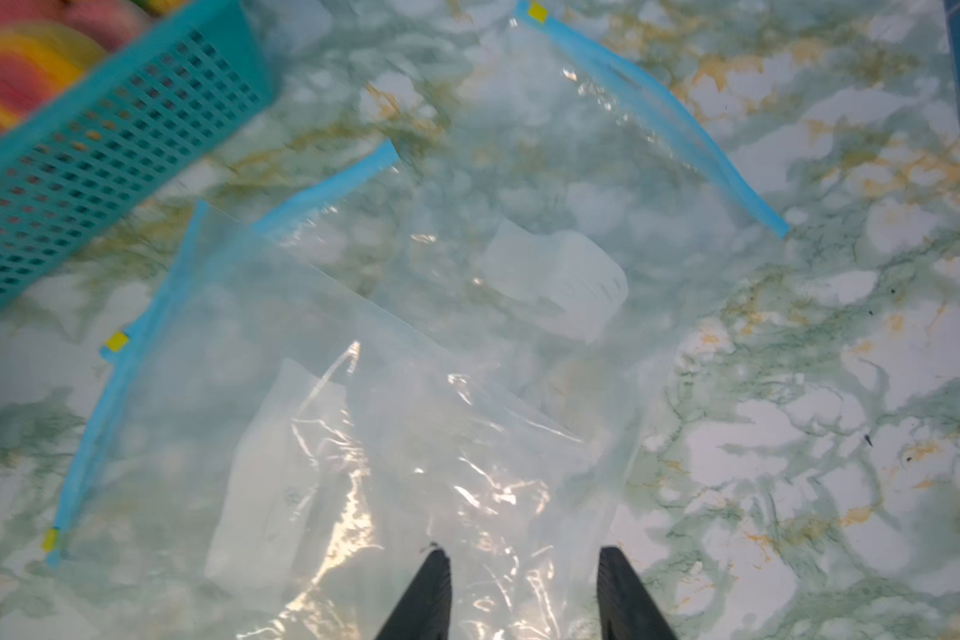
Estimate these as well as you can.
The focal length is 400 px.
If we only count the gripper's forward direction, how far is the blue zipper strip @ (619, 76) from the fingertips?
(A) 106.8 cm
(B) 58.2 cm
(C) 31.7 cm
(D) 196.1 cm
C
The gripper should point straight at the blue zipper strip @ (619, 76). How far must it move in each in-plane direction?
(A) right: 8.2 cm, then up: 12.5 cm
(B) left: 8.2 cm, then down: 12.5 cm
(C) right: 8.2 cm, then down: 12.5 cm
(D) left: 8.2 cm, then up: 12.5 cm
A
